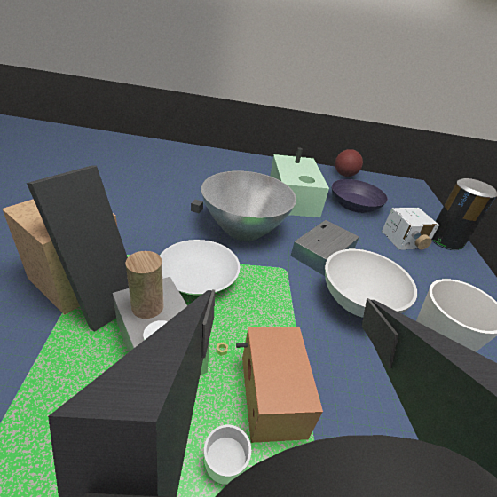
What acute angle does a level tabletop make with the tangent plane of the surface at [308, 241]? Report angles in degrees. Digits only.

0

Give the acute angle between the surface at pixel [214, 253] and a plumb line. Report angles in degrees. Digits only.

47

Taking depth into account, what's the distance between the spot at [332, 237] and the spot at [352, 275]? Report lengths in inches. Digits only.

3.3

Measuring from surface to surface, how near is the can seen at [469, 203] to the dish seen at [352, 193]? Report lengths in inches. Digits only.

3.9

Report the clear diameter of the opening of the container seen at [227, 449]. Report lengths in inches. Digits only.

1.5

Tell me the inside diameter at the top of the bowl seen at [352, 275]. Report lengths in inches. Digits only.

4.6

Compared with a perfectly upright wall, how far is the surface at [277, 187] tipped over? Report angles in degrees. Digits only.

19

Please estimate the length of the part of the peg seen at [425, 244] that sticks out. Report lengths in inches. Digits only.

0.4

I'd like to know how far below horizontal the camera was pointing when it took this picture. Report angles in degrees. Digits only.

37

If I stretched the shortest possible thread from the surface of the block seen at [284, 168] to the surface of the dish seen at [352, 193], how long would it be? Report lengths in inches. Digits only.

1.4

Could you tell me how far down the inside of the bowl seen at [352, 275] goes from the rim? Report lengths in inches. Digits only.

1.9

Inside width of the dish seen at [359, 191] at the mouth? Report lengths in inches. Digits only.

4.6

